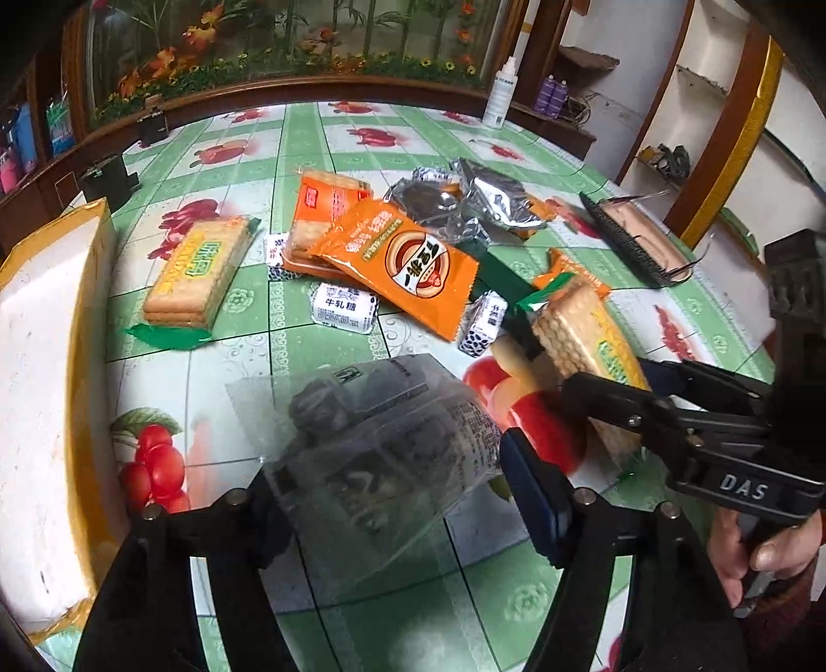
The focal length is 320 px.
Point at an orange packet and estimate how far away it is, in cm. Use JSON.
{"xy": [374, 243], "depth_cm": 16.4}
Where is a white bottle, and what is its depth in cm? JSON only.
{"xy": [500, 96], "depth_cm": 48.1}
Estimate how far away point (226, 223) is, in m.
0.179
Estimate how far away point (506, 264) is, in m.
0.232
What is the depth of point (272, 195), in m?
0.241
